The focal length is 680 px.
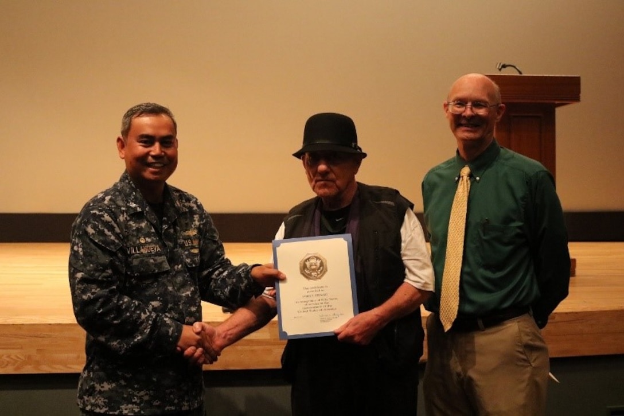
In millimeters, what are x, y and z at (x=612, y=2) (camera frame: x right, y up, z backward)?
(2490, 1703, -5656)

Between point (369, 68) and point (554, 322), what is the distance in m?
3.20

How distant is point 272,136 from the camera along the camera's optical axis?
561 cm

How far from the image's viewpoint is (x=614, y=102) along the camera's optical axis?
18.8 feet

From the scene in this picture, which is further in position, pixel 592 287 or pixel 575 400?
pixel 592 287

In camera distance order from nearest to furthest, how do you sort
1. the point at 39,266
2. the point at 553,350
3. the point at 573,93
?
the point at 553,350 < the point at 573,93 < the point at 39,266

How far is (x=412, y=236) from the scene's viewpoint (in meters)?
1.93

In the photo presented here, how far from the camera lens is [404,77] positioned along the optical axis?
5.60 m

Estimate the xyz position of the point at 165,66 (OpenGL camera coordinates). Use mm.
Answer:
(-1179, 1136, -5488)

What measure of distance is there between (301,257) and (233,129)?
3.87 m

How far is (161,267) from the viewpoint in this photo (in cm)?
179

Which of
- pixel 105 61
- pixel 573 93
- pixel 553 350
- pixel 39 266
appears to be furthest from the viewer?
pixel 105 61

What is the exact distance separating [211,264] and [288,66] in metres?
3.76

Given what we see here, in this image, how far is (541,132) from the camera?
347 cm

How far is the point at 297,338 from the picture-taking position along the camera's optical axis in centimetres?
187

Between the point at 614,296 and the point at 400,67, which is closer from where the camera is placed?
the point at 614,296

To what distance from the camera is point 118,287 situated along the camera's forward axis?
1.77 m

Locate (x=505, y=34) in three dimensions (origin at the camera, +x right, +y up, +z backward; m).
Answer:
(1.59, 1.42, -5.59)

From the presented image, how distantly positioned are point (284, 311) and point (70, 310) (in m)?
1.44

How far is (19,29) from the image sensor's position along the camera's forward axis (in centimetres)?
546

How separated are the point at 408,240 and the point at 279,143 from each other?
3.79 metres

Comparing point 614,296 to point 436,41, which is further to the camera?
point 436,41

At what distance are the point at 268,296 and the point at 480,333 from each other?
67cm
